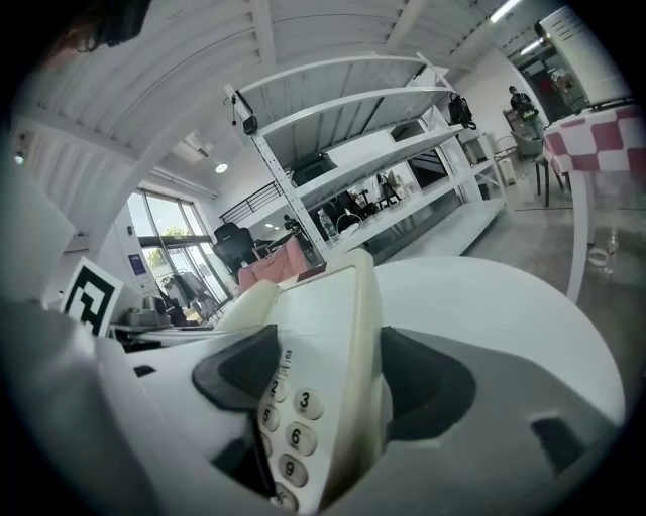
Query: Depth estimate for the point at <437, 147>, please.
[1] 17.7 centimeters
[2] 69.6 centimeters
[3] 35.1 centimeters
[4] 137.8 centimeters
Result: [4] 137.8 centimeters
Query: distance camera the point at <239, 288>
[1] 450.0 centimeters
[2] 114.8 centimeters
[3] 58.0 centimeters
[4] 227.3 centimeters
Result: [2] 114.8 centimeters
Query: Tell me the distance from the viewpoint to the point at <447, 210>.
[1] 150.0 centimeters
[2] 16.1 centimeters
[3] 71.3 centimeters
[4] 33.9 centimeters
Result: [1] 150.0 centimeters
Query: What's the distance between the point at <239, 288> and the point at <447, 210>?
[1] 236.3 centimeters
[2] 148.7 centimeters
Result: [1] 236.3 centimeters
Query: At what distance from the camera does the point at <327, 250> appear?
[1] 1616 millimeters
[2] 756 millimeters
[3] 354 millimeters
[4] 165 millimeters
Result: [2] 756 millimeters
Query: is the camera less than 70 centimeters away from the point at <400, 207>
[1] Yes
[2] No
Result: [2] No
